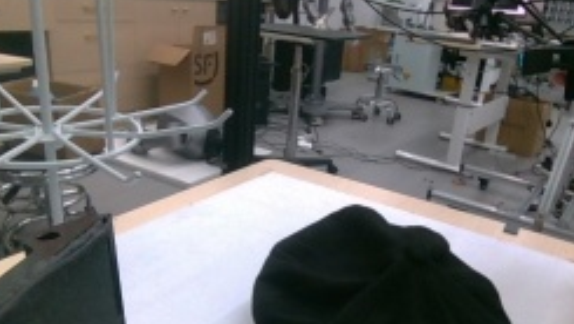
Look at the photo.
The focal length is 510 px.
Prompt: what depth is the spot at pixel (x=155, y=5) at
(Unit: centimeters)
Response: 336.2

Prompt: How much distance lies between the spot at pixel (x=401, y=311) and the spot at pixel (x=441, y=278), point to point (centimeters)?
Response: 4.8

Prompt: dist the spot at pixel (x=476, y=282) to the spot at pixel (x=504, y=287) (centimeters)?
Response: 19.7

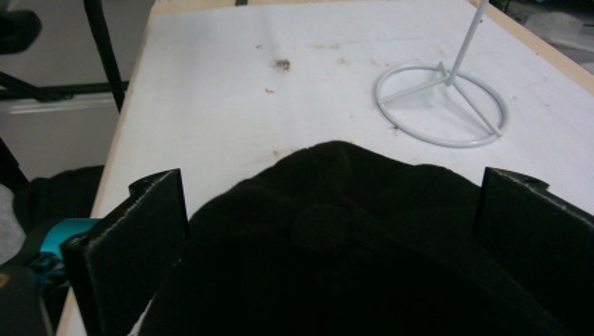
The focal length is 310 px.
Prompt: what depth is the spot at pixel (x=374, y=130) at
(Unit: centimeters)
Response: 28.6

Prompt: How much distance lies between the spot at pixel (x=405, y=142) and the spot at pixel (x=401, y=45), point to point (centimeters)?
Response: 19.1

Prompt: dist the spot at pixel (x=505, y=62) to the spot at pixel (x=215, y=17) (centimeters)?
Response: 39.9

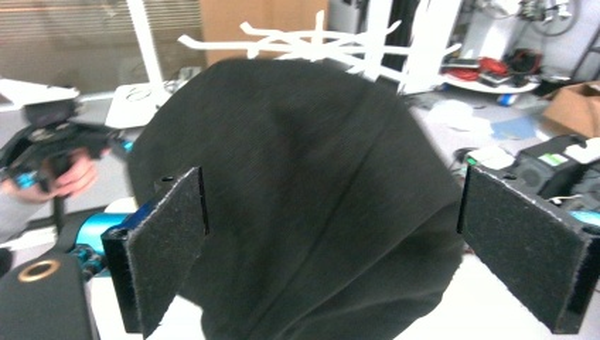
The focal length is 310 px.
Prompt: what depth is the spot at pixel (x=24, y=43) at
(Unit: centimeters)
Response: 203.1

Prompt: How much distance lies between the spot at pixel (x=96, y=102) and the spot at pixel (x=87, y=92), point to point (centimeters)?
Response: 12.7

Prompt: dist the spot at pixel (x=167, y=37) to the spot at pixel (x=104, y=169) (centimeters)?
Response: 106.1

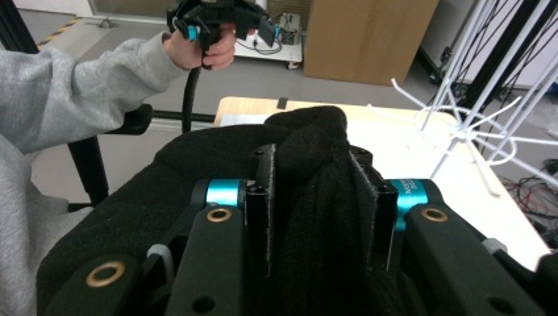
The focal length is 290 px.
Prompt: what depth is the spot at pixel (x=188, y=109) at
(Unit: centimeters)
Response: 57.8

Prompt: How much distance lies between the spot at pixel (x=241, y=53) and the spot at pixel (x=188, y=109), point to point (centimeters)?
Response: 159.4

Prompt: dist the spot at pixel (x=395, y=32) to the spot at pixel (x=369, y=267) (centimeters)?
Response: 202.5

